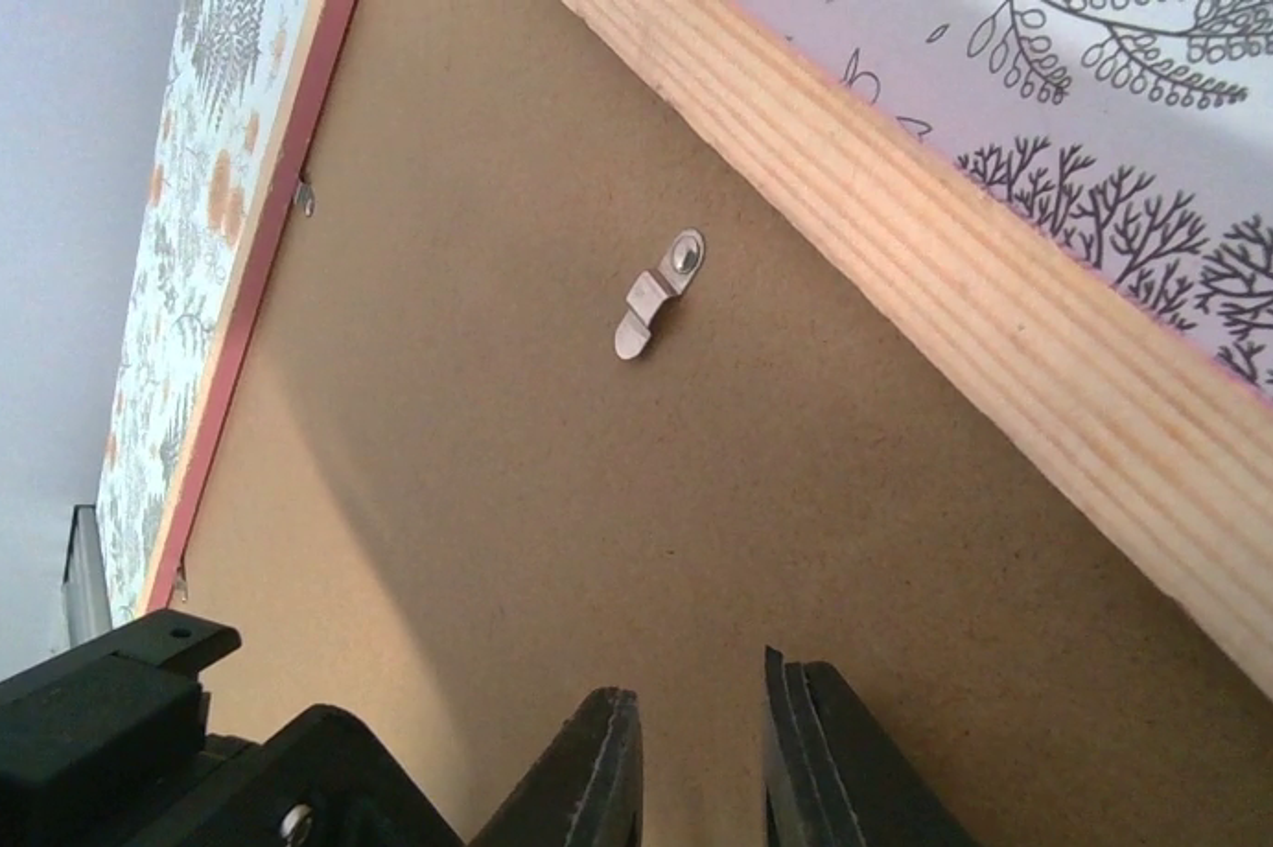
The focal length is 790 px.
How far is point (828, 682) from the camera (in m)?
0.085
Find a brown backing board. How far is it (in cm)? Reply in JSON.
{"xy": [522, 520], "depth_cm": 15.2}
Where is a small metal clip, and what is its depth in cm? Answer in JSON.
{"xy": [662, 284], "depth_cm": 12.4}
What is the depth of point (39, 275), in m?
0.572
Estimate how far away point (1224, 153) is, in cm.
7.9
